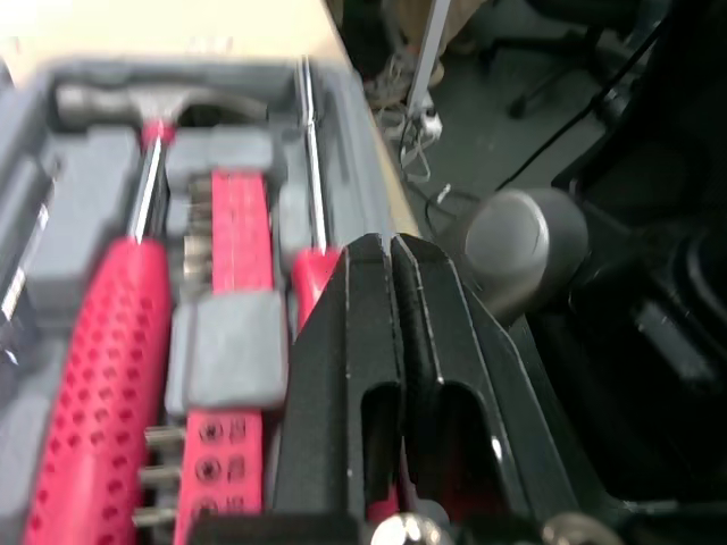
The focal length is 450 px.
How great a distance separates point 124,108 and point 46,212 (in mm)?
51

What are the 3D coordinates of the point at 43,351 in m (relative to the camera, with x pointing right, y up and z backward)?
(-0.085, -0.021, -0.117)

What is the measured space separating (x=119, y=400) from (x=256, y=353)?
1.28 inches

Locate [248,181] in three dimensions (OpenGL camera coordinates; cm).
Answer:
(-3.7, 2.9, -14.3)

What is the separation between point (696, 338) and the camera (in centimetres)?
22.0

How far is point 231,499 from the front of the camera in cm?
8.6

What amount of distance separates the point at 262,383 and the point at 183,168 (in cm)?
8.5

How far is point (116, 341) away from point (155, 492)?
0.119ft

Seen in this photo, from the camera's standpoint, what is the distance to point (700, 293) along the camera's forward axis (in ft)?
0.71

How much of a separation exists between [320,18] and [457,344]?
0.27 metres

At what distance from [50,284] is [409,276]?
99mm

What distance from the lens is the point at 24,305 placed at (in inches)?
4.56

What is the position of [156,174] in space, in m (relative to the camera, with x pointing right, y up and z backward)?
(-0.069, 0.032, -0.147)

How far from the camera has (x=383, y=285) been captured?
0.07m

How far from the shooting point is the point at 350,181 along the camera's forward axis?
0.483ft

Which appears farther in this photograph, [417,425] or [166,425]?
[166,425]

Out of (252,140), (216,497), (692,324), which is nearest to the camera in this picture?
(216,497)

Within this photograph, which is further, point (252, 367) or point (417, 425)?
point (252, 367)

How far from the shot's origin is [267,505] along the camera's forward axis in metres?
0.09

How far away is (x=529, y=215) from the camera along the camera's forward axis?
1.043 ft

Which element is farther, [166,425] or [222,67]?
[222,67]

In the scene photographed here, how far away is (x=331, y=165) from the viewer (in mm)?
157

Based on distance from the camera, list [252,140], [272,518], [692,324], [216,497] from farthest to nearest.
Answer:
[692,324]
[252,140]
[216,497]
[272,518]
